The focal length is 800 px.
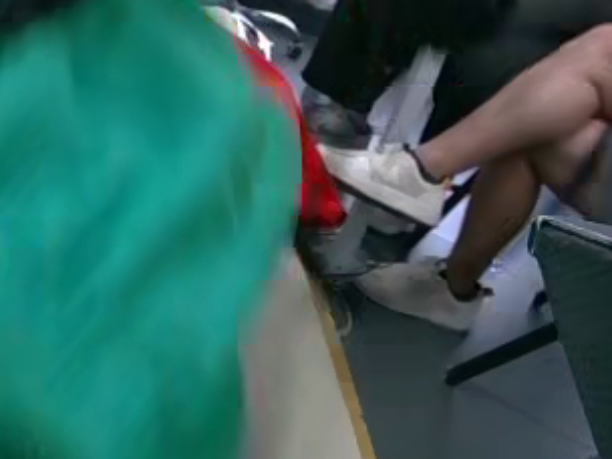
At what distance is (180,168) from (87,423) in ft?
0.222

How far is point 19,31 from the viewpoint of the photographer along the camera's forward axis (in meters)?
0.180

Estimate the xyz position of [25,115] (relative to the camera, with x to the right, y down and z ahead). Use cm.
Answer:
(-6.4, -2.6, 17.3)

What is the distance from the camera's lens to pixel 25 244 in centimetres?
16.6

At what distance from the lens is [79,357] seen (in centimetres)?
16.5

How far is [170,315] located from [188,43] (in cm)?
7.8

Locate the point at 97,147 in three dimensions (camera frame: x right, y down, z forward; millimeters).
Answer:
(-51, -20, 188)

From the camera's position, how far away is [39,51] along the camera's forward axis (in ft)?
0.598

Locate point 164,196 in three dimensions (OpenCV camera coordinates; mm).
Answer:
(-35, -8, 191)

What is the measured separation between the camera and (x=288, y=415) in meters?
0.319

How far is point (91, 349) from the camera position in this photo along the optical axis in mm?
168

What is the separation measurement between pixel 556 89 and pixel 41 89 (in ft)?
3.528

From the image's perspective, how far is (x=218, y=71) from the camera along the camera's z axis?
0.215 meters

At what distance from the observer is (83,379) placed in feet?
0.539

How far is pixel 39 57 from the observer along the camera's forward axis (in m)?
0.182

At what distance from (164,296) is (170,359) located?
0.015 metres

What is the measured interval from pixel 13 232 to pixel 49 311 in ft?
0.062
